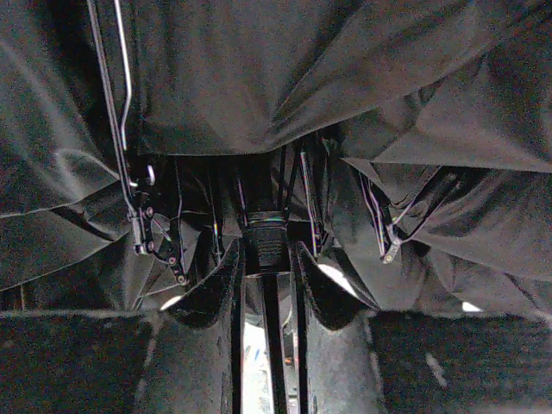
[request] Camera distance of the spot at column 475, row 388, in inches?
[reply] The depth is 1.2in.
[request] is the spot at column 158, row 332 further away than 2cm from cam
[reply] Yes.
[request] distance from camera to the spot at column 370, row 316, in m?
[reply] Depth: 0.040m.
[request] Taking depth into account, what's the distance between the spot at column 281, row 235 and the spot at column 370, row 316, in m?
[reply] Around 0.102m.
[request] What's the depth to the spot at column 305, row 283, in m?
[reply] That's 0.097m.
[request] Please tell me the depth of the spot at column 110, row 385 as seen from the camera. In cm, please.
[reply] I'd say 3.2cm.
